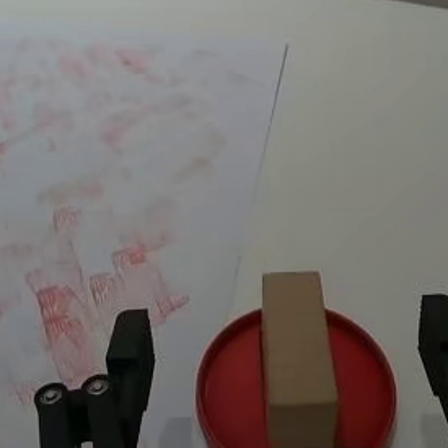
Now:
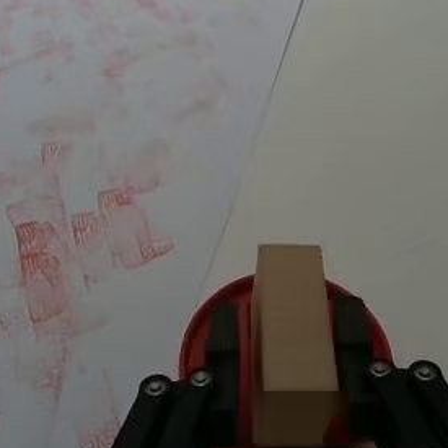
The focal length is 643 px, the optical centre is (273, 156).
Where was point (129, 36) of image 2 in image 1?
[123, 101]
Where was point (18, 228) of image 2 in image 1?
[39, 294]
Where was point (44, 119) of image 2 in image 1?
[51, 188]
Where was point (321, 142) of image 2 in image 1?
[316, 186]
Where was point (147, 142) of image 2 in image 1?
[151, 201]
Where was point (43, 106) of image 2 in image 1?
[48, 175]
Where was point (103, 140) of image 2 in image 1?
[109, 203]
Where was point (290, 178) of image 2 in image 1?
[290, 222]
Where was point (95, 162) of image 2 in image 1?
[104, 224]
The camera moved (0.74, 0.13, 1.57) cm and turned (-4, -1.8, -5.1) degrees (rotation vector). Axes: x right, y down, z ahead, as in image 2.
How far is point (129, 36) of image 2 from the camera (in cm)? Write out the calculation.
Same point in image 1: (123, 101)
Lens distortion: small
Corrected for the turn = (123, 101) rotated by (4, 1.8, 5.1) degrees = (150, 44)
Disparity in x = 150 − 129 = 21 px
Pixels from centre = 150 − 273 = -123 px
Depth = (focal length × move right − pixels from centre × move ahead) ÷ disparity = (643 × 0.74 − (-123) × 1.57) ÷ 21 = (475.82 − (-193.11)) ÷ 21 = 668.93 ÷ 21 = 31.9 cm
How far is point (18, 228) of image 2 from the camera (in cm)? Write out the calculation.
Same point in image 1: (39, 294)
Lens distortion: small
Corrected for the turn = (39, 294) rotated by (4, 1.8, 5.1) degrees = (55, 227)
Disparity in x = 55 − 18 = 37 px
Pixels from centre = 55 − 273 = -218 px
Depth = (focal length × move right − pixels from centre × move ahead) ÷ disparity = (643 × 0.74 − (-218) × 1.57) ÷ 37 = (475.82 − (-342.26)) ÷ 37 = 818.08 ÷ 37 = 22.1 cm
